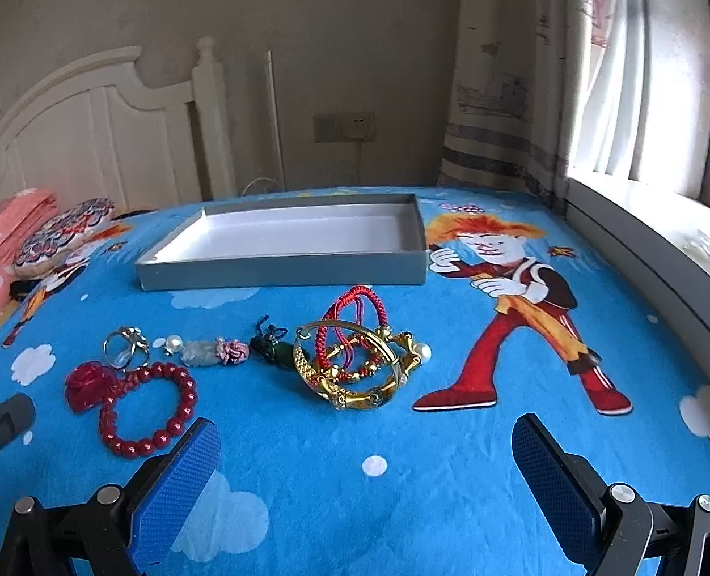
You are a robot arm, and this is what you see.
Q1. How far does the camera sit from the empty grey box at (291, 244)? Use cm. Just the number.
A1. 38.8

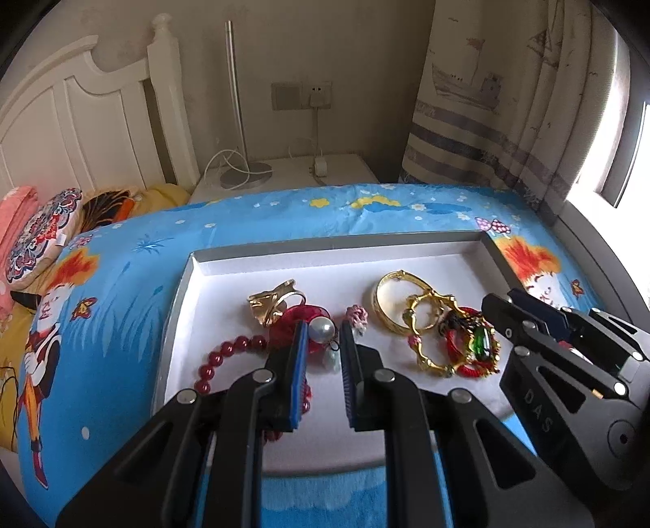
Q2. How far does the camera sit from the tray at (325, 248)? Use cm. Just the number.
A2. 21.7

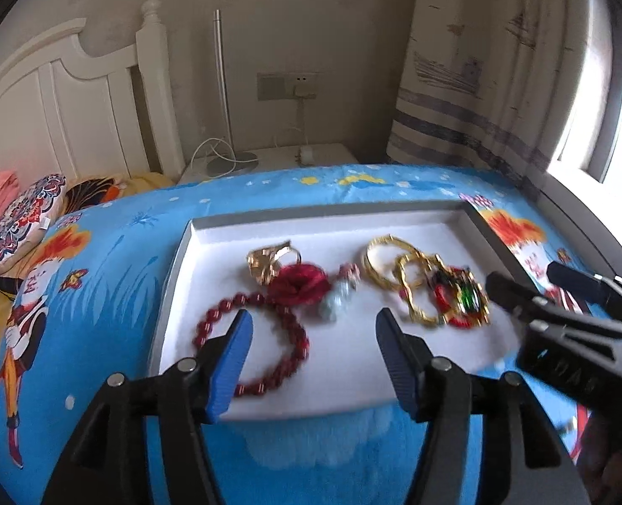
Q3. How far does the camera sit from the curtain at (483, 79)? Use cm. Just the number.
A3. 38.4

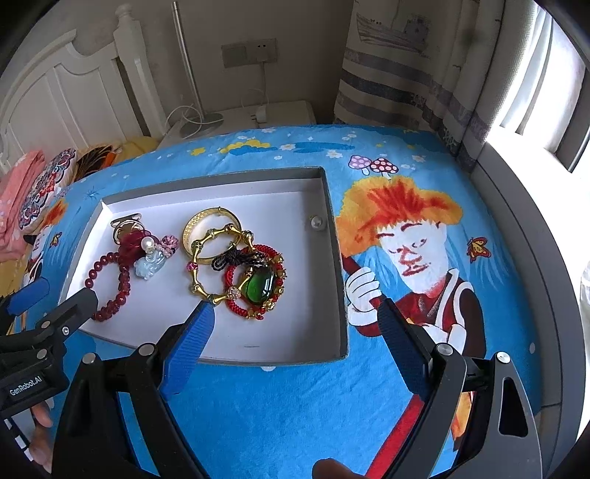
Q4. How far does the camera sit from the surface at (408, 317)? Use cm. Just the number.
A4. 16.2

